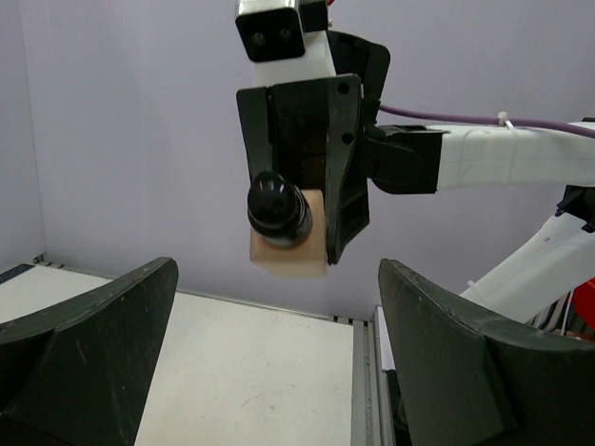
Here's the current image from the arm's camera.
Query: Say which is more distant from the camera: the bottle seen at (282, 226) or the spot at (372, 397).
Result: The spot at (372, 397)
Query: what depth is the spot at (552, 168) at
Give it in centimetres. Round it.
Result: 35 cm
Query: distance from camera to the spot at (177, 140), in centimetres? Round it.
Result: 71 cm
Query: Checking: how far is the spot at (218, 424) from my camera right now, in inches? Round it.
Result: 18 in
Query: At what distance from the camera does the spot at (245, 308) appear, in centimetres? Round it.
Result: 71 cm
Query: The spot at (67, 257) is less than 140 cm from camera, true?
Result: Yes
